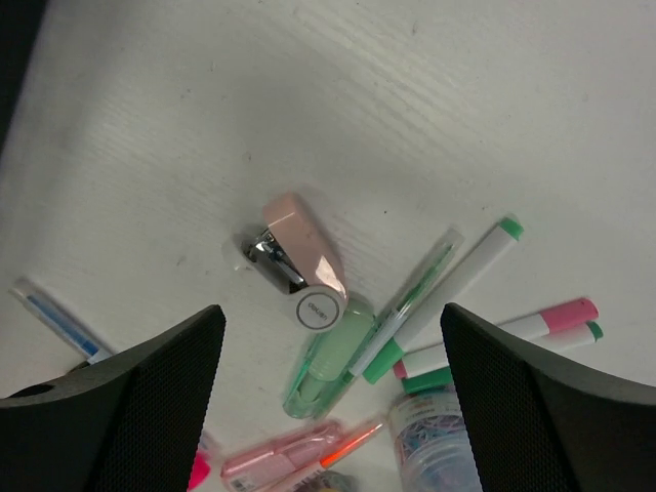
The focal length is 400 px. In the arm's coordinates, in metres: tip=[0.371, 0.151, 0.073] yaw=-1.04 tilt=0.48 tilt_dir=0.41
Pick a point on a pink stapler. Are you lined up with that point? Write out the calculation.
Pink stapler: at (298, 255)
Spot straight below the gripper: (327, 253)
Gap right in the image ≈ -0.013 m
Gap up in the image ≈ 0.001 m
Image right, in the arm's axes = (cos(yaw), sin(yaw)) = (cos(-1.04), sin(-1.04)) = (0.506, -0.862)
Image up, in the arm's axes = (-sin(yaw), cos(yaw)) = (0.862, 0.506)
Move = gap right × image right + gap up × image up = -0.013 × (0.506, -0.862) + 0.001 × (0.862, 0.506) = (-0.006, 0.012) m
Target = tip + move = (0.371, 0.151) + (-0.006, 0.012) = (0.365, 0.163) m
Distance to move = √((-0.006)² + 0.012²) = 0.013 m
Lined up (within 0.02 m)? 0.013 < 0.02, so yes
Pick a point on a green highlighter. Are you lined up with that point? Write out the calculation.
Green highlighter: at (328, 359)
Spot straight below the gripper: (327, 253)
Gap right in the image ≈ 0.000 m
Gap up in the image ≈ -0.069 m
Image right, in the arm's axes = (cos(yaw), sin(yaw)) = (cos(-1.04), sin(-1.04)) = (0.506, -0.862)
Image up, in the arm's axes = (-sin(yaw), cos(yaw)) = (0.862, 0.506)
Move = gap right × image right + gap up × image up = 0.000 × (0.506, -0.862) + (-0.069) × (0.862, 0.506) = (-0.059, -0.035) m
Target = tip + move = (0.371, 0.151) + (-0.059, -0.035) = (0.312, 0.116) m
Distance to move = √((-0.059)² + (-0.035)²) = 0.069 m
Lined up (within 0.02 m)? 0.069 ≥ 0.02, so no
